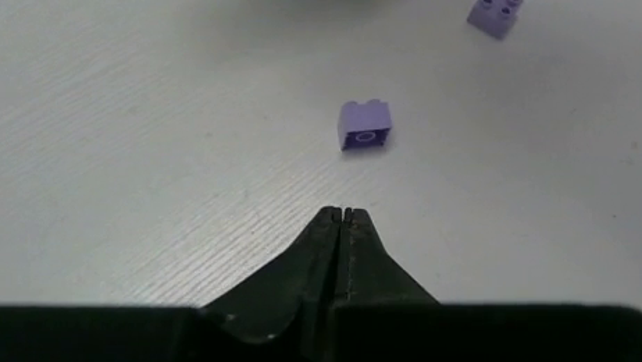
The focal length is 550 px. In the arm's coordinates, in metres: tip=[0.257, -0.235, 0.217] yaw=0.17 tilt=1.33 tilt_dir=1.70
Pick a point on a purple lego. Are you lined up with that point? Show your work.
Purple lego: pixel (494, 14)
Going straight down, the gripper lands at: (302, 328)
Gap right in the image ≈ 0.133 m
Gap up in the image ≈ 0.234 m
Image right, in the arm's axes = (cos(yaw), sin(yaw)) = (cos(0.17), sin(0.17)) = (0.986, 0.169)
Image up, in the arm's axes = (-sin(yaw), cos(yaw)) = (-0.169, 0.986)
Move = gap right × image right + gap up × image up = 0.133 × (0.986, 0.169) + 0.234 × (-0.169, 0.986) = (0.092, 0.253) m
New position = tip + move = (0.257, -0.235) + (0.092, 0.253) = (0.349, 0.018) m
Length of the move = √(0.092² + 0.253²) = 0.269 m
Lined up (within 0.02 m)? 0.269 ≥ 0.02, so no
